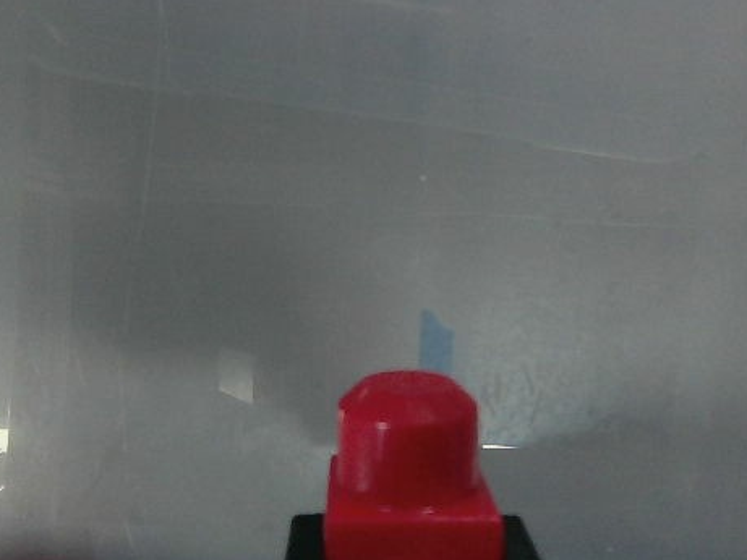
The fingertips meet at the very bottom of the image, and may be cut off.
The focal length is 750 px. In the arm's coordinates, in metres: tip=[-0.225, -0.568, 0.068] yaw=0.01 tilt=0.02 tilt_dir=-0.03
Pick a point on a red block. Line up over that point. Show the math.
Red block: pixel (414, 523)
Where the gripper would land: (413, 553)
Error right in the picture ≈ -0.002 m
Error up in the picture ≈ 0.015 m
Picture right, in the arm's axes = (cos(yaw), sin(yaw)) = (cos(0.01), sin(0.01)) = (1.000, 0.010)
Picture up, in the arm's axes = (-sin(yaw), cos(yaw)) = (-0.010, 1.000)
Move = error right * picture right + error up * picture up = -0.002 * (1.000, 0.010) + 0.015 * (-0.010, 1.000) = (-0.002, 0.015) m
Goal = tip + move = (-0.225, -0.568) + (-0.002, 0.015) = (-0.227, -0.553) m
Length of the move = sqrt((-0.002)^2 + 0.015^2) = 0.015 m
Already lined up (within 0.02 m)? 0.015 < 0.02, so yes
